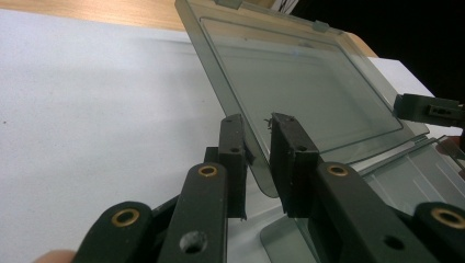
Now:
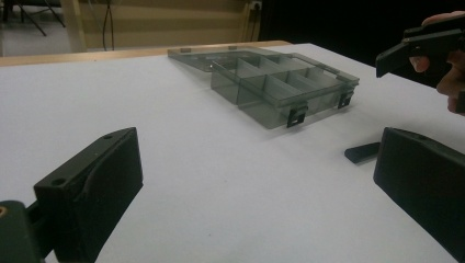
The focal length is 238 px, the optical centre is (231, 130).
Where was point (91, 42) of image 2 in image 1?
out of view
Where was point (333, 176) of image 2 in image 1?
out of view
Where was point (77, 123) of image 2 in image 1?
out of view
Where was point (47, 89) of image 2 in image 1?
out of view
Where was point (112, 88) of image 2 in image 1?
out of view
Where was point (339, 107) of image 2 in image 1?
out of view
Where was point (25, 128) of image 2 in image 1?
out of view
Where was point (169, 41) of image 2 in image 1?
out of view
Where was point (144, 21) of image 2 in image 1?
out of view
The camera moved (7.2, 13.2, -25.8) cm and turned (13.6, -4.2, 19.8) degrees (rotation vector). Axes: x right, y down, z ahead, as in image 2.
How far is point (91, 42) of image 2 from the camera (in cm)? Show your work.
Match in image 1: out of view, so can't triangulate
Estimated depth ≈ 137.5 cm
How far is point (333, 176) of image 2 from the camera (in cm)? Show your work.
Match in image 1: out of view, so can't triangulate
Estimated depth ≈ 23.5 cm
